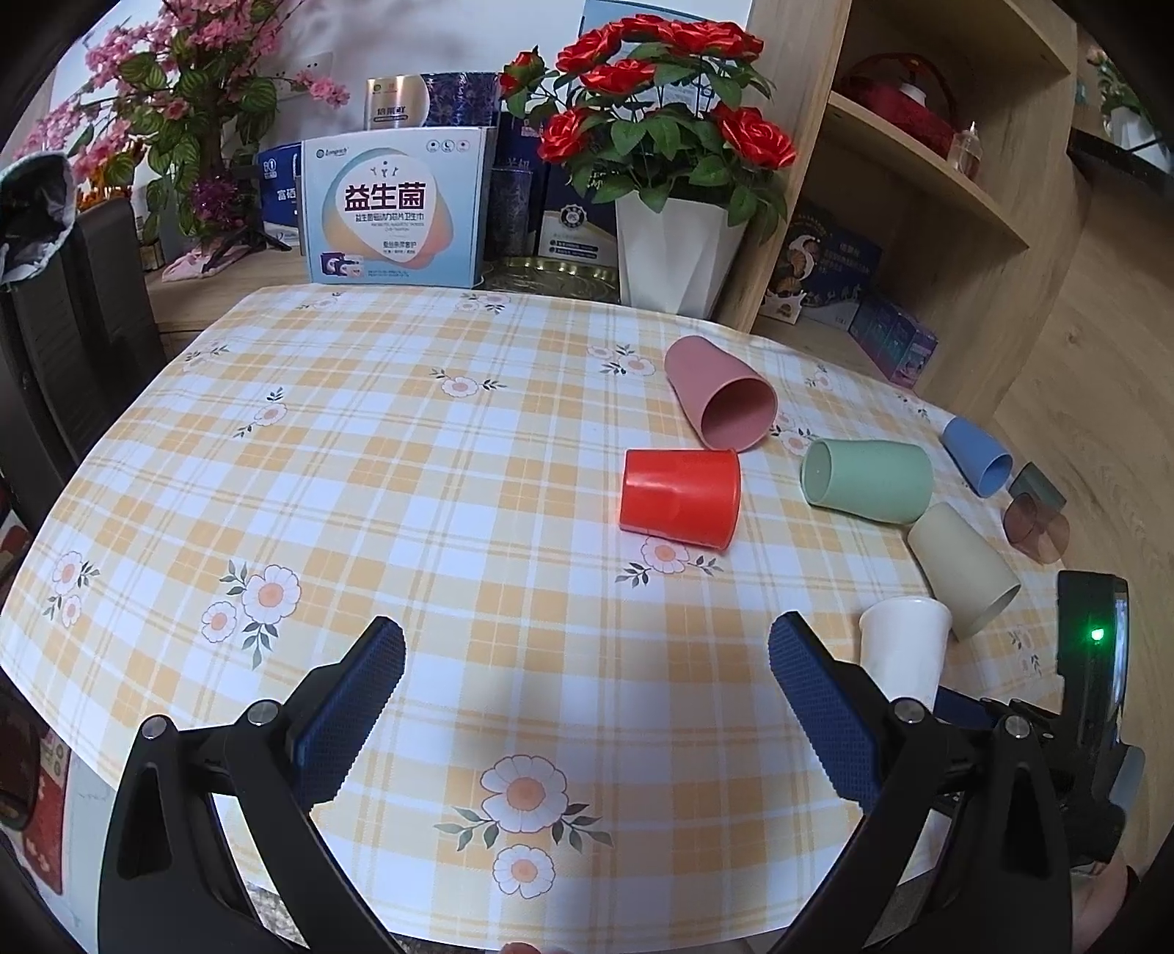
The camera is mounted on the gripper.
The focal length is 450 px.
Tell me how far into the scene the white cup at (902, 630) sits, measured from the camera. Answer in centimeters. 20.6
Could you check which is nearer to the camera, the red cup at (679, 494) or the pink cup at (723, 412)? red cup
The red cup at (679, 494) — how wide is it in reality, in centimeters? 6.8
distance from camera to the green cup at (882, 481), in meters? 0.300
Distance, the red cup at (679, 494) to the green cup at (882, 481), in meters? 0.188
